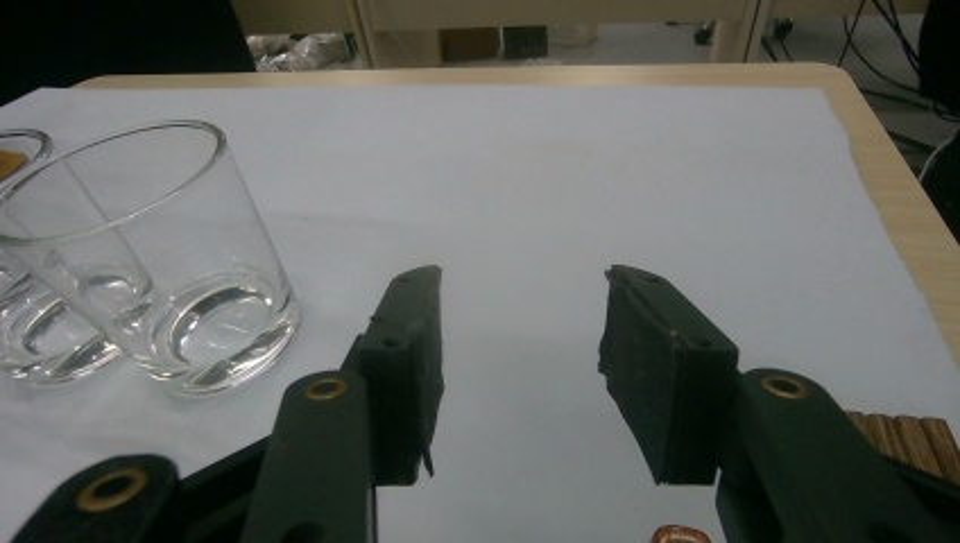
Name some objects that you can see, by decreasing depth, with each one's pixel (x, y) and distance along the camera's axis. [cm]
- clear plastic bag: [275, 53]; 247.4 cm
- white paper sheet: [752, 202]; 24.3 cm
- clear drinking glass: [44, 340]; 21.9 cm
- clear drinking glass: [152, 234]; 14.4 cm
- brown wooden coaster: [920, 442]; 14.2 cm

